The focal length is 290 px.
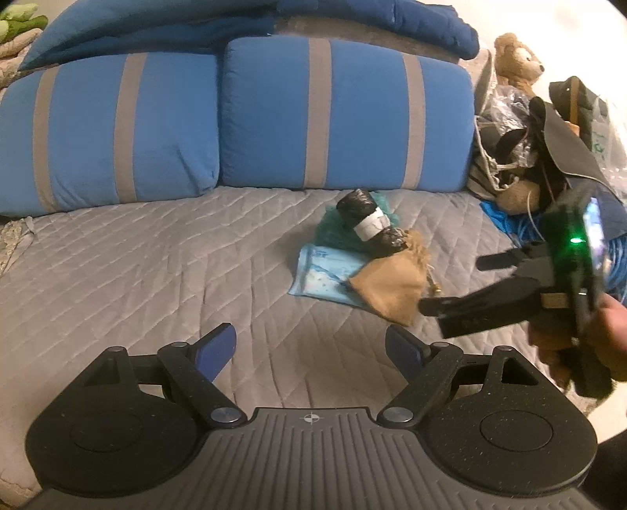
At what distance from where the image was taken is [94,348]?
251 millimetres

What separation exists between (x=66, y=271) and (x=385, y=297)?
473mm

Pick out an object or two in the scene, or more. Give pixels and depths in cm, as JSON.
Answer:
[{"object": "teddy bear", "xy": [513, 59], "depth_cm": 59.5}]

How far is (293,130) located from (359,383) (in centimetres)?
43.8

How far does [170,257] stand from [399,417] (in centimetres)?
39.3

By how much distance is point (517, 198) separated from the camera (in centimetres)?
51.9

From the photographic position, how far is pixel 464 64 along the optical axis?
589 mm

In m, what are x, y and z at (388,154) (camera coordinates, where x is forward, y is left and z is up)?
(0.549, -0.156, 0.214)

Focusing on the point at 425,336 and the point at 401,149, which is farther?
the point at 401,149

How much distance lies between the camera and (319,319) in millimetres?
327

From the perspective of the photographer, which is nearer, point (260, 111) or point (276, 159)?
point (260, 111)

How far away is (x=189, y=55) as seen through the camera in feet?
1.394

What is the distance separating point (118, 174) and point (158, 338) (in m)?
0.357

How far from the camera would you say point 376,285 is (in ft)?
1.111

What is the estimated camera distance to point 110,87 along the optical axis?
373 millimetres

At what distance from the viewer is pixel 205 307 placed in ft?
1.054

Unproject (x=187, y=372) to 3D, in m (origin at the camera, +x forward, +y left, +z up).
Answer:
(0.076, 0.036, -0.033)

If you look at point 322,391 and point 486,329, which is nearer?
point 486,329
